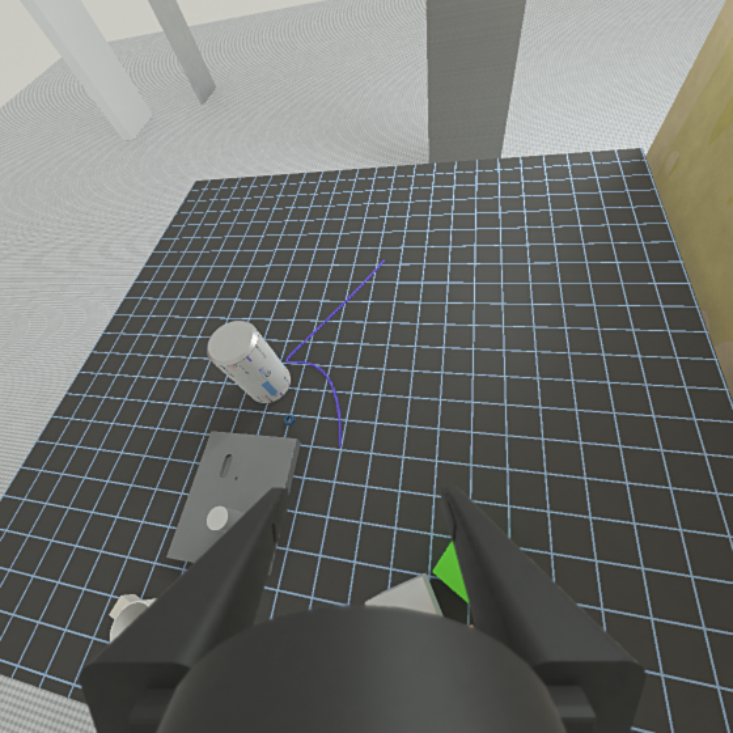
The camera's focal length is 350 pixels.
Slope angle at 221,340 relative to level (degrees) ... 0 deg
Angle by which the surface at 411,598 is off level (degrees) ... 0 deg
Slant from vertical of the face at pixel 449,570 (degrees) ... 90 deg
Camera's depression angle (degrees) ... 59 deg
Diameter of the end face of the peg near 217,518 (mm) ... 24 millimetres
